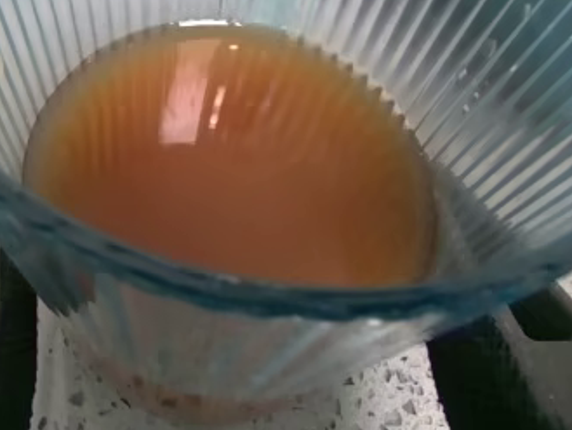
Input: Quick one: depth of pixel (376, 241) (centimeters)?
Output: 11
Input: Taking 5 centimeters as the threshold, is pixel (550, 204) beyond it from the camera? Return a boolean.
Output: True
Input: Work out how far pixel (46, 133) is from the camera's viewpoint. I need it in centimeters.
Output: 11
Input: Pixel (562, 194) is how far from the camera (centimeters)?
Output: 9
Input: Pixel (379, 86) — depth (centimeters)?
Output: 13
